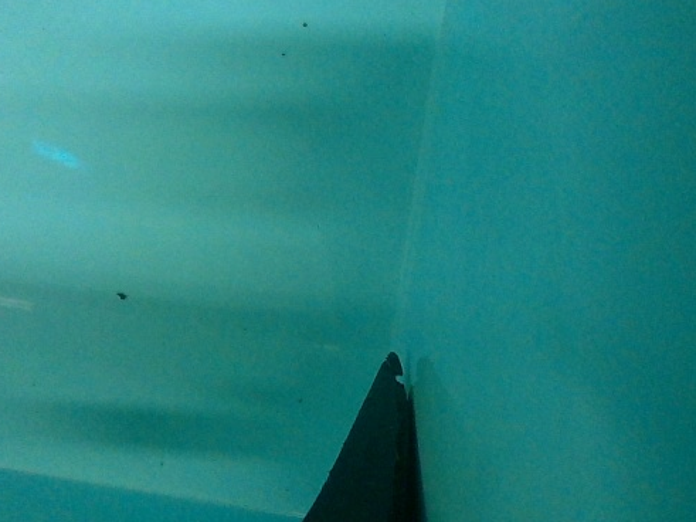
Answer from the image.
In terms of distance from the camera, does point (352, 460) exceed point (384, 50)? no
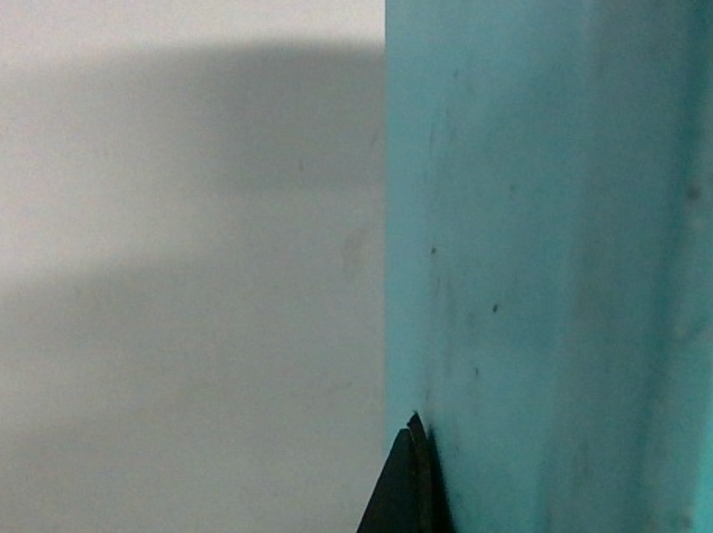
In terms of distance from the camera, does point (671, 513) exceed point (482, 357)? no
